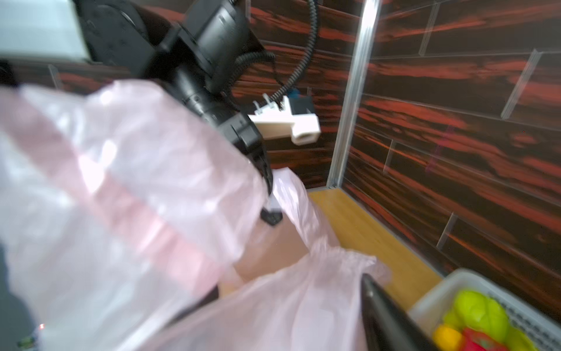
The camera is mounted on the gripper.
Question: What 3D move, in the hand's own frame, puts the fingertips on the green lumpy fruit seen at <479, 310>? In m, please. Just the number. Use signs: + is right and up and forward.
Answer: 0.305, -0.231, 0.119

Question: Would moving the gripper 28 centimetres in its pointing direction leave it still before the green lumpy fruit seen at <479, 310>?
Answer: No.

